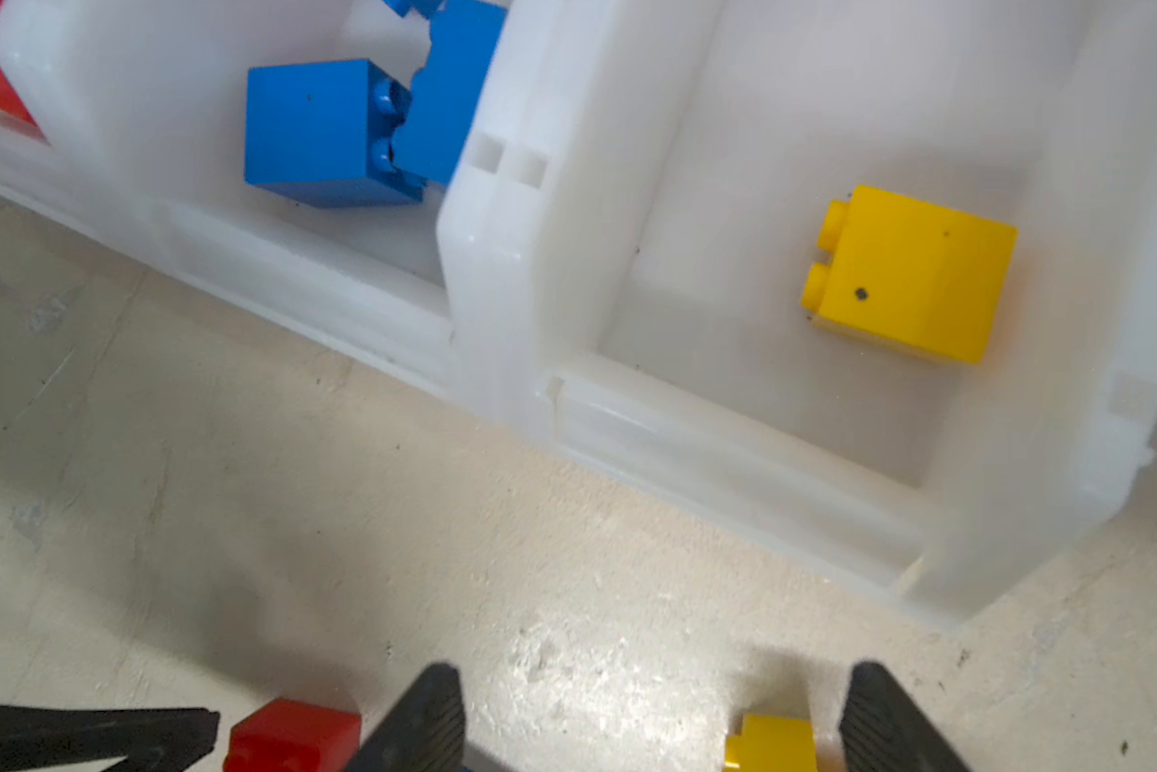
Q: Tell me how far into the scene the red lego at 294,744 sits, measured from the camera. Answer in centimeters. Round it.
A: 20
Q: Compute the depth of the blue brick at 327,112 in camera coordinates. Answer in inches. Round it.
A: 7
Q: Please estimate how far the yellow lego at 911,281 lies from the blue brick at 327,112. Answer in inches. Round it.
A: 6
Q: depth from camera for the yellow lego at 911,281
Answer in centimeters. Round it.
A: 16
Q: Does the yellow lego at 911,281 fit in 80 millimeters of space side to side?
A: Yes.
